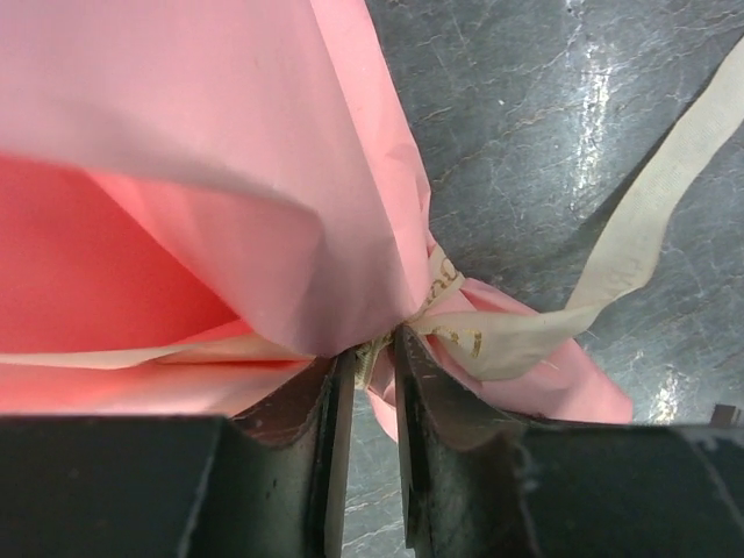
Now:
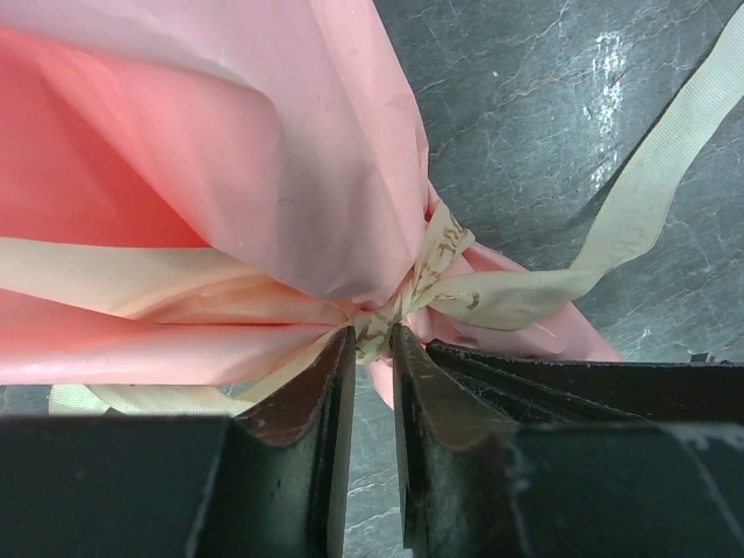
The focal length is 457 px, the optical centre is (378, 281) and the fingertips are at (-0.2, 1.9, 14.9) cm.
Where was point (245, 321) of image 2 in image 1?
[246, 359]
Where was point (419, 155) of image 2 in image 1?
[420, 200]
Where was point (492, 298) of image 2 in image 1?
[496, 341]
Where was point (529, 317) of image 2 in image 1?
[535, 360]
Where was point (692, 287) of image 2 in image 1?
[685, 312]
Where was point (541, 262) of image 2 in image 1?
[539, 287]
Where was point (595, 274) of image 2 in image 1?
[595, 310]
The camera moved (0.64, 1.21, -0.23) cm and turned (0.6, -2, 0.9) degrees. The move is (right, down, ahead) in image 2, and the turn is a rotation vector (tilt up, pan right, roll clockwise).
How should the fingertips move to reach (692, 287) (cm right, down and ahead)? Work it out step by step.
Match in image 1: (685, 312)
Lens distortion: small
Corrected for the turn = (685, 312) rotated by (-0.6, 2, -0.9) degrees = (709, 313)
Parallax in y = 313 - 287 = 26 px
Pixels from centre = 313 - 281 = 32 px
Depth = (focal length * move down - pixels from centre * move ahead) / parallax = (457 * 1.21 - 32 * (-0.23)) / 26 = (552.97 - (-7.36)) / 26 = 560.33 / 26 = 21.6 cm
Right of the camera: about 15.1 cm
Down from the camera: about 0.3 cm
From the fingertips = (right, down, depth) - fingertips = (15.1, 0.3, 21.6) - (-0.2, 1.9, 14.9) = (15.3, -1.6, 6.7) cm
Between the fingers? no
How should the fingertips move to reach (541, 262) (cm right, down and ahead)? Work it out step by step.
Match in image 1: (539, 287)
Lens distortion: small
Corrected for the turn = (539, 287) rotated by (-0.6, 2, -0.9) degrees = (557, 289)
Parallax in y = 289 - 262 = 27 px
Pixels from centre = 289 - 281 = 8 px
Depth = (focal length * move down - pixels from centre * move ahead) / parallax = (457 * 1.21 - 8 * (-0.23)) / 27 = (552.97 - (-1.84)) / 27 = 554.81 / 27 = 20.5 cm
Right of the camera = (x - centre x) * depth / focal length = (541 - 378) * 20.5 / 457 = 7.3 cm
Down from the camera = (y - centre y) * depth / focal length = (262 - 281) * 20.5 / 457 = -0.9 cm
From the fingertips = (right, down, depth) - fingertips = (7.3, -0.9, 20.5) - (-0.2, 1.9, 14.9) = (7.5, -2.8, 5.6) cm
Between the fingers? no
